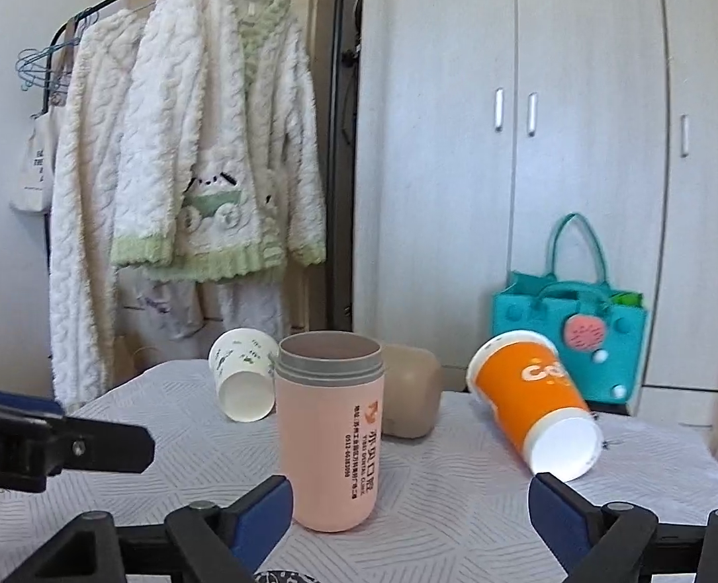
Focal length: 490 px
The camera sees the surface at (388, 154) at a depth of 1.088 m.
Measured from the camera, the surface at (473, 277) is 1.082 m away.
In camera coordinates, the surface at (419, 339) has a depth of 1.135 m.
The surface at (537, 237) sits 1.030 m from the camera.
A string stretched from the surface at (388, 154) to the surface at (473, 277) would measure 0.339 m.
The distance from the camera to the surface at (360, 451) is 0.262 m.
